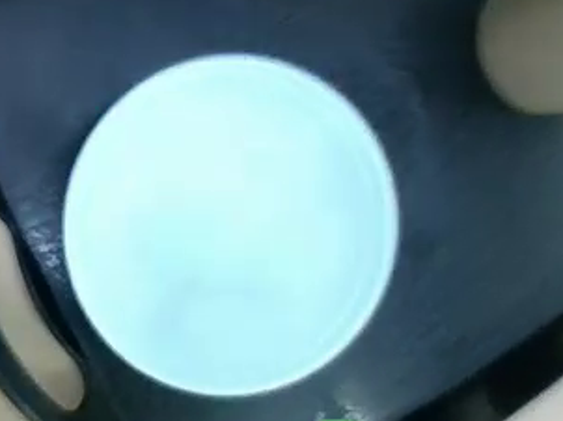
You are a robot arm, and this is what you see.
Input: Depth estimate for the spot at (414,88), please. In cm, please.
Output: 31.1 cm
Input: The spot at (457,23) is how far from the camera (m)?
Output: 0.321 m
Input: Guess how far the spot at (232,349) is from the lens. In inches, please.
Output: 8.8 in
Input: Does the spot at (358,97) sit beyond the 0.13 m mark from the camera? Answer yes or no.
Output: yes
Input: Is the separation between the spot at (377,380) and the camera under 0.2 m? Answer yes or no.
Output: no
